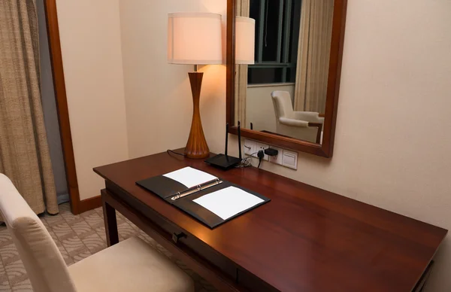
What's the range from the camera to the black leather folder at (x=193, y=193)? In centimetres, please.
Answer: 136 centimetres
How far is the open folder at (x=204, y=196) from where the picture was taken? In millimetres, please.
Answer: 1339 millimetres
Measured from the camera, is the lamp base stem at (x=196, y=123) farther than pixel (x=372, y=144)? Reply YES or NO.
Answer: YES
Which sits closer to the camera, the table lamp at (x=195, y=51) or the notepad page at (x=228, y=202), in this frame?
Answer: the notepad page
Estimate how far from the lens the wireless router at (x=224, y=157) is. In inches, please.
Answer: 66 inches
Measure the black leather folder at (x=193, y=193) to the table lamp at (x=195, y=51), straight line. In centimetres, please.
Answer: 57 centimetres
